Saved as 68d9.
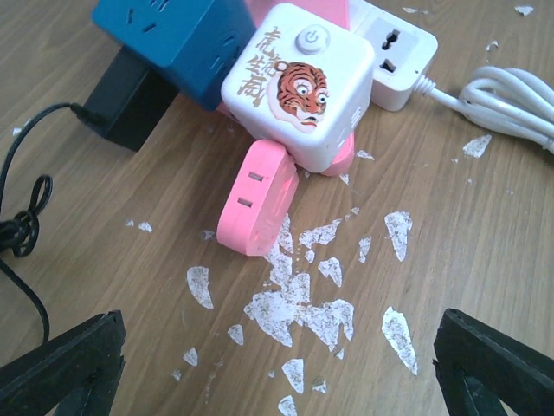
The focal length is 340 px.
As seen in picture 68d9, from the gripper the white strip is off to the right.
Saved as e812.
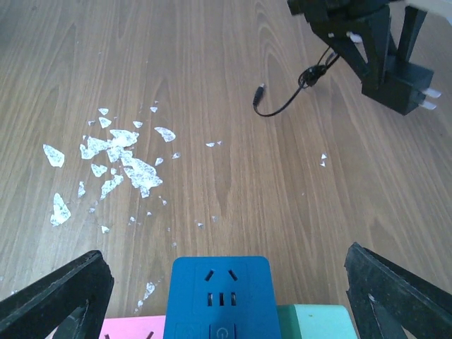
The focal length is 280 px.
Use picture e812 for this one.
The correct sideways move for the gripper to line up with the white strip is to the left.
